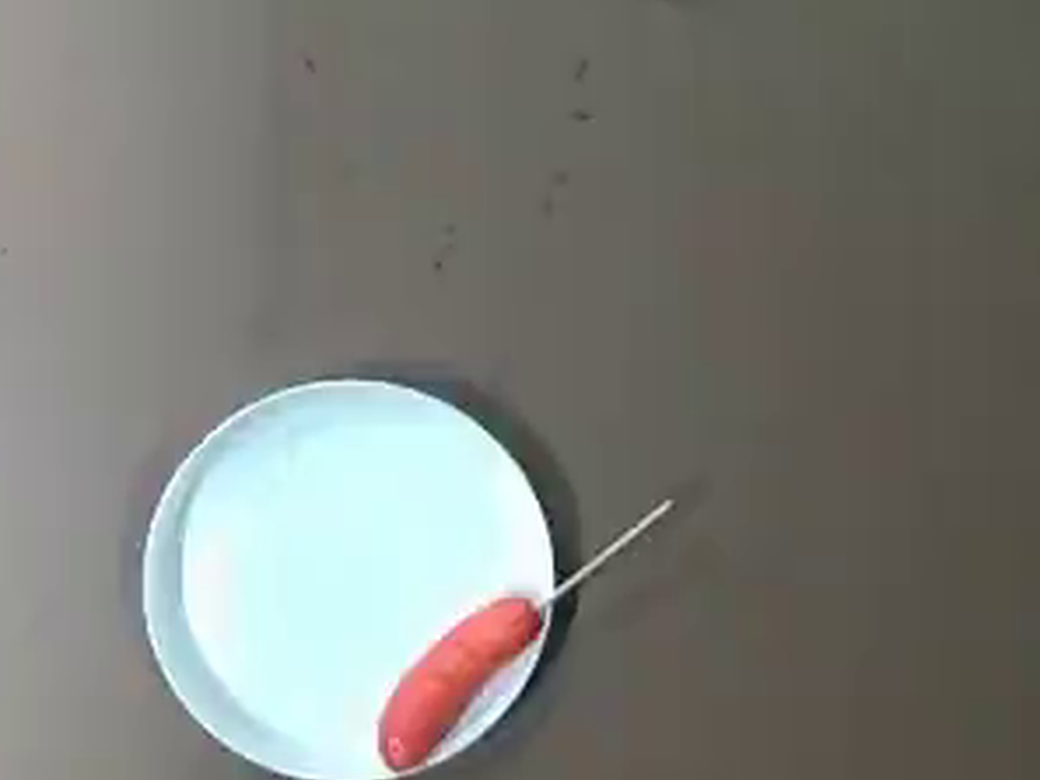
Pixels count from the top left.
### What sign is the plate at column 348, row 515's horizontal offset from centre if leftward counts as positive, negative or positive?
Positive

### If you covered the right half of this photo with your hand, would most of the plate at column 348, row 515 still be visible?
Yes

